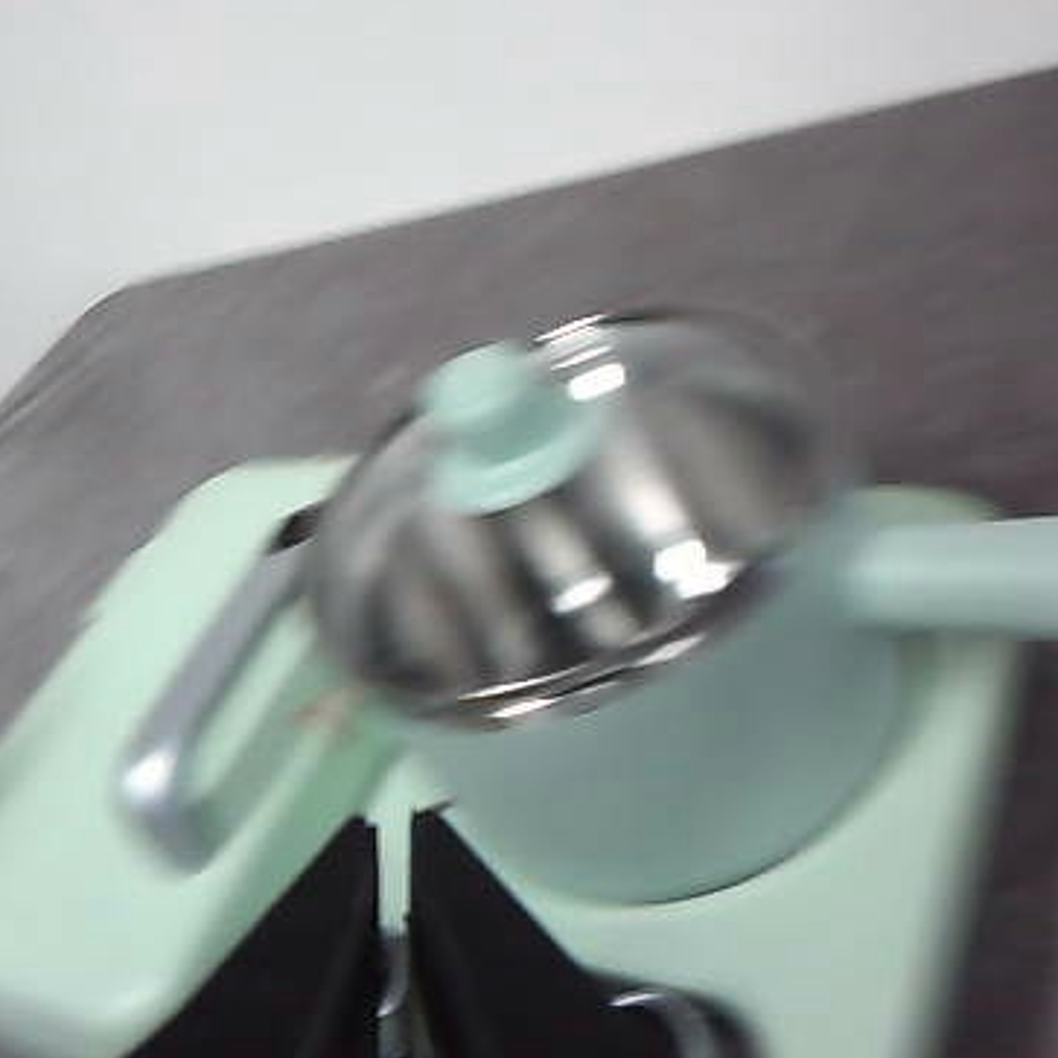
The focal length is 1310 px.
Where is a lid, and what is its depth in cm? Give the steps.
Location: (581, 491)
Edge pixels: (321, 629), (817, 382)
Apparent size = √((817 - 321)² + (629 - 382)²) = 554 px
True size ≈ 15.2 cm
Depth = focal length × true size / apparent size = 1310 × 15.2 / 554 = 35.9 cm
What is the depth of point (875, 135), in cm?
70.8
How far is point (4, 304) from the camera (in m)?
1.246
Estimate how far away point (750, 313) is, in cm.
64.3
